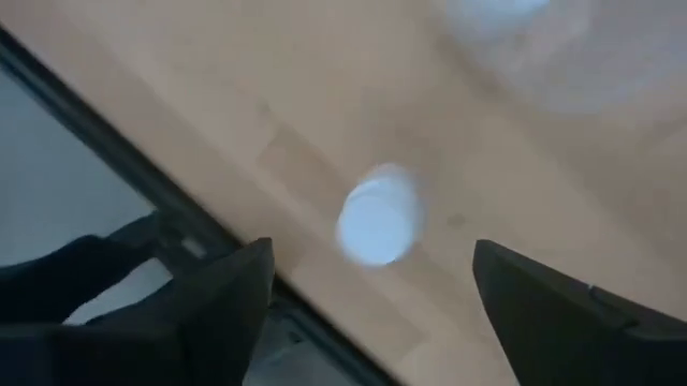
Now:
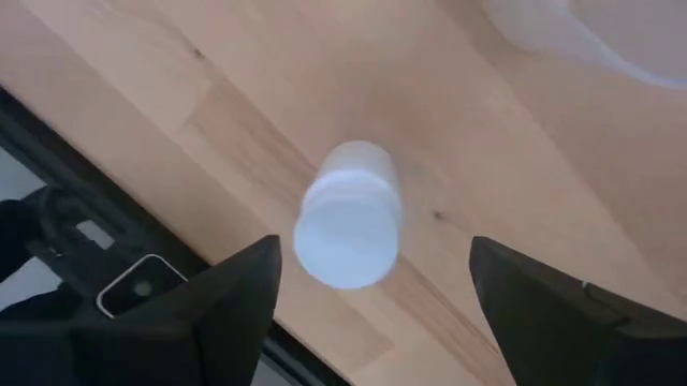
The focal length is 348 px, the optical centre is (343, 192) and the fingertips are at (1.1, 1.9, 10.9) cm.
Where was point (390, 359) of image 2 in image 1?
[425, 352]
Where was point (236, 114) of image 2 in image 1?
[295, 151]
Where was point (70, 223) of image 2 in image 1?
[175, 239]
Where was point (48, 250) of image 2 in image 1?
[161, 258]
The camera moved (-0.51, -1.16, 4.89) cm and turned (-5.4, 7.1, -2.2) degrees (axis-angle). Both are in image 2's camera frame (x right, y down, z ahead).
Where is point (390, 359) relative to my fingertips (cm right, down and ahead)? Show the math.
Match in image 1: (425, 352)
Lens distortion: small
Corrected for the turn = (425, 352) rotated by (5.4, -7.1, 2.2) degrees = (373, 313)
Disparity in y = 313 - 359 = -46 px
Pixels from centre = 313 - 192 = 121 px
Depth = (focal length * move down - pixels from centre * move ahead) / disparity = (348 * (-1.16) - 121 * 4.89) / (-46) = (-403.68 - 591.69) / (-46) = -995.37 / (-46) = 21.6 cm
Right of the camera = (x - centre x) * depth / focal length = (390 - 343) * 21.6 / 348 = 2.9 cm
Down from the camera = (y - centre y) * depth / focal length = (359 - 192) * 21.6 / 348 = 10.4 cm
From the fingertips = (right, down, depth) - fingertips = (2.9, 10.4, 21.6) - (1.1, 1.9, 10.9) = (1.8, 8.5, 10.7) cm
Between the fingers? no
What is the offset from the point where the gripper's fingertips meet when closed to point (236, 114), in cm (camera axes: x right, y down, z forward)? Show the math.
Match in image 1: (295, 151)
Lens distortion: small
Corrected for the turn = (295, 151) rotated by (5.4, -7.1, 2.2) degrees = (251, 113)
Disparity in x = 251 - 236 = 15 px
Pixels from centre = 251 - 343 = -92 px
Depth = (focal length * move right - pixels from centre * move ahead) / disparity = (348 * (-0.51) - (-92) * 4.89) / 15 = (-177.48 - (-449.88)) / 15 = 272.4 / 15 = 18.2 cm
Right of the camera = (x - centre x) * depth / focal length = (236 - 343) * 18.2 / 348 = -5.6 cm
Down from the camera = (y - centre y) * depth / focal length = (114 - 192) * 18.2 / 348 = -4.1 cm
From the fingertips = (right, down, depth) - fingertips = (-5.6, -4.1, 18.2) - (1.1, 1.9, 10.9) = (-6.7, -6.0, 7.3) cm
Between the fingers? no
